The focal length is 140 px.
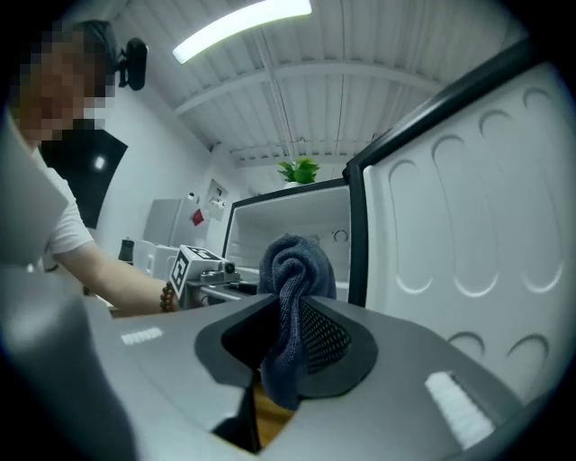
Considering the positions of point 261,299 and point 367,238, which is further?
point 367,238

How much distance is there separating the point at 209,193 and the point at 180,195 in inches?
20.16

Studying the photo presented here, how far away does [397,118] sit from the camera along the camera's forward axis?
127.5 cm

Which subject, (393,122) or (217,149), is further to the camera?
(217,149)

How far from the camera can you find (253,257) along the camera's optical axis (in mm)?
502

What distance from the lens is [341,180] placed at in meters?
0.27

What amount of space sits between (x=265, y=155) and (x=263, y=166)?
220mm

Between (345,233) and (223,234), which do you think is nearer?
(345,233)

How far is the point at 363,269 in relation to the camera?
0.15 m

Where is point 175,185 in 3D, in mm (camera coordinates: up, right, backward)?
(579, -1583, -1509)

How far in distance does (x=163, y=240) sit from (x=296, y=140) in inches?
92.27

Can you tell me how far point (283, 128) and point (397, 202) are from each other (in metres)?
2.11

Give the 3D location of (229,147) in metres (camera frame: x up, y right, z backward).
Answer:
(1.571, -1.165, -2.303)

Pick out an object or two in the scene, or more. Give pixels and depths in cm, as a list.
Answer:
- cloth (292,270): 10.1 cm

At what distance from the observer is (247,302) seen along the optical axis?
0.281ft

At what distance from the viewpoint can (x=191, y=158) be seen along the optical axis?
67.09 inches

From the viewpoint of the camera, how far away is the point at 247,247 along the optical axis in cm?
47.8

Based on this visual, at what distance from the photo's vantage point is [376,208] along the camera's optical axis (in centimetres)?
15.0
